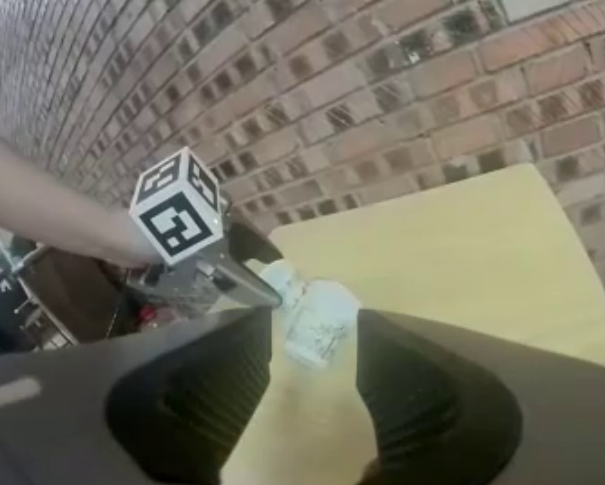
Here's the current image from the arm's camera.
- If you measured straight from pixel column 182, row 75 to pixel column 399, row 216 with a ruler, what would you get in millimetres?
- That's roughly 581 millimetres.
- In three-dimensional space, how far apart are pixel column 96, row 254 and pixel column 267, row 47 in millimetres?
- About 441 millimetres, straight-line.
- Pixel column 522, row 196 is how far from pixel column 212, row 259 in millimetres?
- I get 429 millimetres.
